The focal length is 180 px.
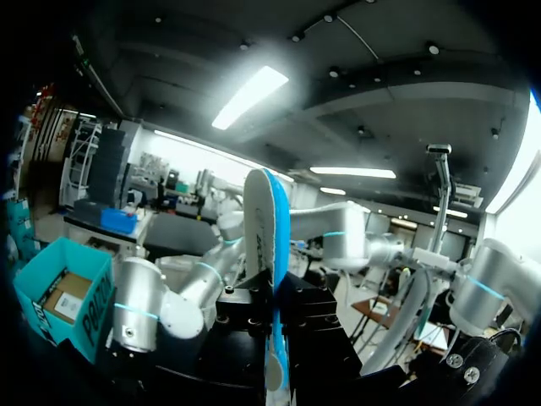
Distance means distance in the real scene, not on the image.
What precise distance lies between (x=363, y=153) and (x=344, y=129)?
78.8 centimetres

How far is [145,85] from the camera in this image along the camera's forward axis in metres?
2.612

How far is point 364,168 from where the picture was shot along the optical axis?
11.375 feet

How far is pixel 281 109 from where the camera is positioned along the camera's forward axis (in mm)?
2962

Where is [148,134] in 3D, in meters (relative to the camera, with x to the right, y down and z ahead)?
(-3.649, -2.117, 3.833)

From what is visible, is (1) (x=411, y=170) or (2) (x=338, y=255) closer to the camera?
(2) (x=338, y=255)

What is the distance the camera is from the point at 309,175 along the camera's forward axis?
5266mm

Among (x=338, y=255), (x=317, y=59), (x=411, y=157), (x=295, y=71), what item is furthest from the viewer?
(x=411, y=157)

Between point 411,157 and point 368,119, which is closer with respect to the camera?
point 368,119

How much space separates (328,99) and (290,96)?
754 millimetres

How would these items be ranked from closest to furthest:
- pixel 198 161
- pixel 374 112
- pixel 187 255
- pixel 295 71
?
pixel 187 255 → pixel 295 71 → pixel 374 112 → pixel 198 161

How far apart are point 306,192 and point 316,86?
3.501m

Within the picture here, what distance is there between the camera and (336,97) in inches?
76.07

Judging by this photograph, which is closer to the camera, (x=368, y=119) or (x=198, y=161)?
(x=368, y=119)

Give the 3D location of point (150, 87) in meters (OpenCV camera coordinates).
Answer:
(-2.985, -2.858, 2.703)

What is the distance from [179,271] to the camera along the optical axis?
208.6cm

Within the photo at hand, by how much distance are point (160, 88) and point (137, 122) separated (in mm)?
1397

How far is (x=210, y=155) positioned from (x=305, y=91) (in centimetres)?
344.9

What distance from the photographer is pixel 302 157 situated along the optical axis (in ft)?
16.193

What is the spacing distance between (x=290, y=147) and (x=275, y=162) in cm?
85.7

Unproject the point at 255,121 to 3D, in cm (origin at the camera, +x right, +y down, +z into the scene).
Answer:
(-44.5, -191.9, 362.4)

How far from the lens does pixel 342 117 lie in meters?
2.643

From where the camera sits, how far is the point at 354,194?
526.1cm
